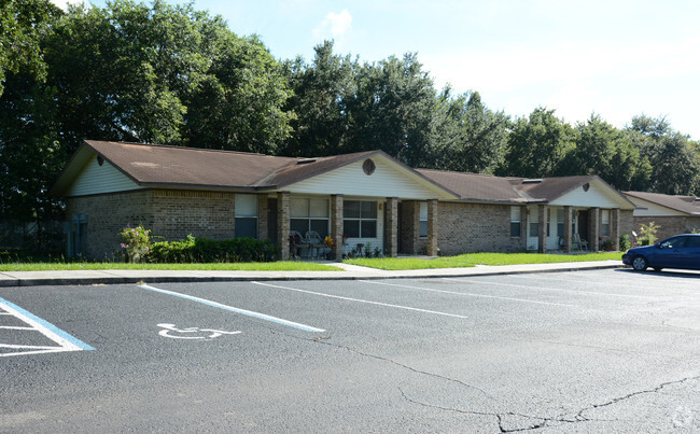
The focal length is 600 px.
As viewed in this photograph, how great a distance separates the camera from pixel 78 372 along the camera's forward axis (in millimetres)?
6355

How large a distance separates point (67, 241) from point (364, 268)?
593 inches

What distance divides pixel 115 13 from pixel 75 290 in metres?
25.9

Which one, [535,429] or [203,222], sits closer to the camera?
[535,429]

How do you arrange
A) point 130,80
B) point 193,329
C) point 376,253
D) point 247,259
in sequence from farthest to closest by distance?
point 130,80
point 376,253
point 247,259
point 193,329

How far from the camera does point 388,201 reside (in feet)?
87.4

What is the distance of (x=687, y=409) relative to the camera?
551 cm

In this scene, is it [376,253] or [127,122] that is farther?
[127,122]

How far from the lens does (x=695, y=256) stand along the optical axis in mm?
22391

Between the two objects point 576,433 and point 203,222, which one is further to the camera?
point 203,222

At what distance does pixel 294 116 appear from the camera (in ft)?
136

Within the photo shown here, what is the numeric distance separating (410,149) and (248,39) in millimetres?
14845

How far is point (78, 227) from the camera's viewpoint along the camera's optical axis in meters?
26.7

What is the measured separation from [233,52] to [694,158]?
58.1 metres

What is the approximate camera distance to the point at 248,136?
122 feet

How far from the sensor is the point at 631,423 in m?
5.12

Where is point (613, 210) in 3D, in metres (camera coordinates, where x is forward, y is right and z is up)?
(37.56, 16.39, 0.40)

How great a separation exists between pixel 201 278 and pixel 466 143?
41.9 meters

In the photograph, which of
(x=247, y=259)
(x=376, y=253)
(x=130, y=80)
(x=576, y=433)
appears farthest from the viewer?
(x=130, y=80)

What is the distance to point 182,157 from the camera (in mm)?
25000

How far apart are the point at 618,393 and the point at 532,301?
7.50 meters

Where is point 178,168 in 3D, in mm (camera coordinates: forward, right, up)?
(23047, -6559, 1850)

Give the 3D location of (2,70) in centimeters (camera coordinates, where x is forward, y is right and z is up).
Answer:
(2409, -1386, 585)
